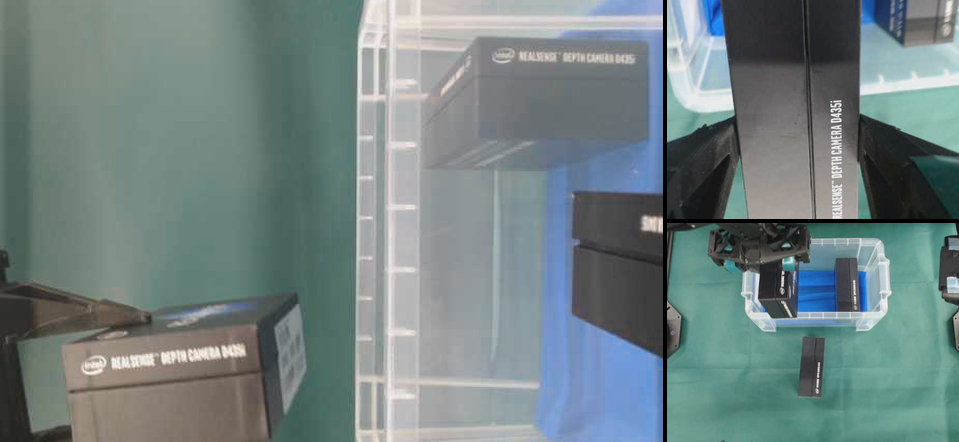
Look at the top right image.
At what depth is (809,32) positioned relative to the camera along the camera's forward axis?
13.4 cm

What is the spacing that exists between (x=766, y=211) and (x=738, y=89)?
0.06 m

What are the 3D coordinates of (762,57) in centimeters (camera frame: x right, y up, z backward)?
(-2.0, 2.1, -13.6)

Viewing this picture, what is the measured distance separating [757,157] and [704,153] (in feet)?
0.13

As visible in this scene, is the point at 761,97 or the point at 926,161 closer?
the point at 926,161

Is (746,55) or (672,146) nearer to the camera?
(672,146)

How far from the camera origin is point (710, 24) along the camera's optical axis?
1.234ft

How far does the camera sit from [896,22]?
1.145 ft

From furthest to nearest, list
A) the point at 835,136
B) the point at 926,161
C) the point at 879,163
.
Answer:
the point at 835,136, the point at 879,163, the point at 926,161

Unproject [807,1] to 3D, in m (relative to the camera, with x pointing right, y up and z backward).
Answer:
(-0.002, 0.040, -0.130)

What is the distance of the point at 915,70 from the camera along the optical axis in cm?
32.1

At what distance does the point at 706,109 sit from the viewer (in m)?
0.28

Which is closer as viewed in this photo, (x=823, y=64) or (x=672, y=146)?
(x=672, y=146)

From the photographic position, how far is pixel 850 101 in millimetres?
147

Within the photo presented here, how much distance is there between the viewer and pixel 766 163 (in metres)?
0.15

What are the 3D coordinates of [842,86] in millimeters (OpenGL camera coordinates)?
(12, 10, -144)

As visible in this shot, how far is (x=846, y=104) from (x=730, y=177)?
5.7 cm

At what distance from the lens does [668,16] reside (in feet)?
0.81

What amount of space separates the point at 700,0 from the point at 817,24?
0.838ft

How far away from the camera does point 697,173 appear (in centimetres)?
10.7

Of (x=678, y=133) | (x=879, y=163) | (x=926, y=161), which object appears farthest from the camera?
(x=678, y=133)

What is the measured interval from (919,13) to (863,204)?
37.4 cm

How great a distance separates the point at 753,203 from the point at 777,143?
0.106 ft
